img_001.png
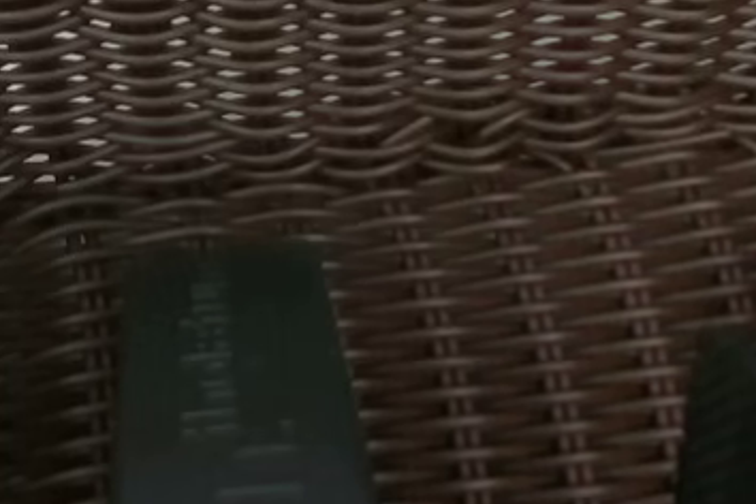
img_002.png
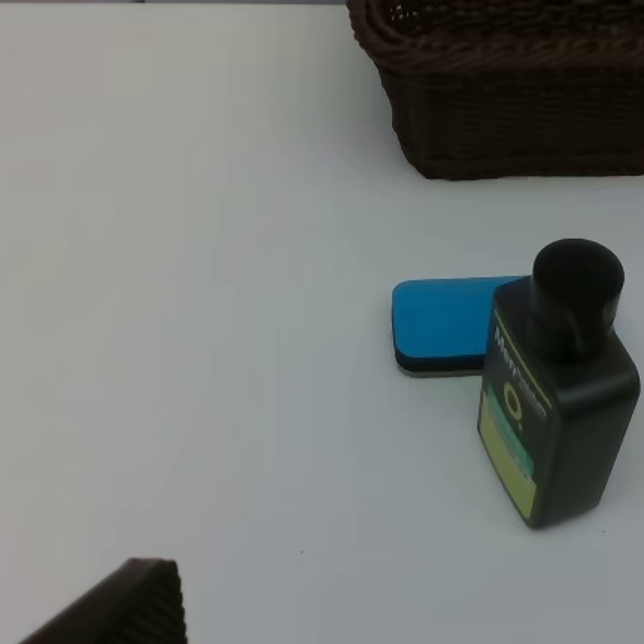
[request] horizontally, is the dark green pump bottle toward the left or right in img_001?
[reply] left
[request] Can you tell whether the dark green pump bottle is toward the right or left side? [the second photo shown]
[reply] right
